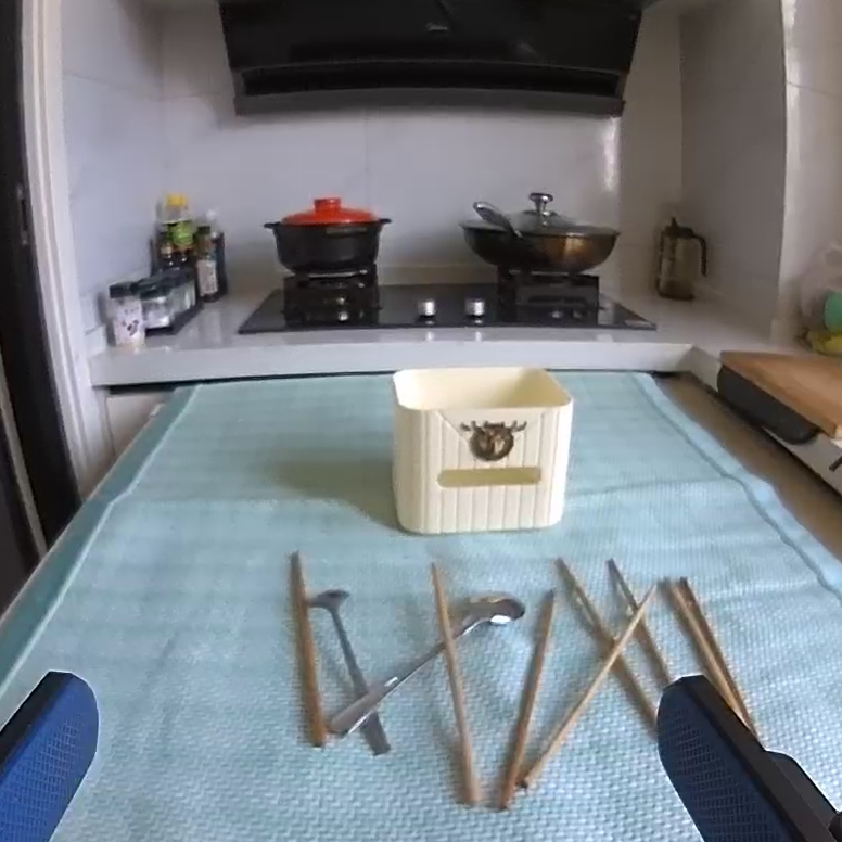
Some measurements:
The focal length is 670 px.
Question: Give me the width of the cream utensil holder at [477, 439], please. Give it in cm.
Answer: 16.2 cm.

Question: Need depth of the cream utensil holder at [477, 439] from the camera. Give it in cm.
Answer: 59.2 cm.

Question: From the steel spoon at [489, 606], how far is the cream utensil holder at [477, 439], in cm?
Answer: 15.2 cm.

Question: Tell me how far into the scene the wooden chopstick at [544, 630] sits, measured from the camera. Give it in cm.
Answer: 49.5 cm.

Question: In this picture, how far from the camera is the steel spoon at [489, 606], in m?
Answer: 0.527 m.

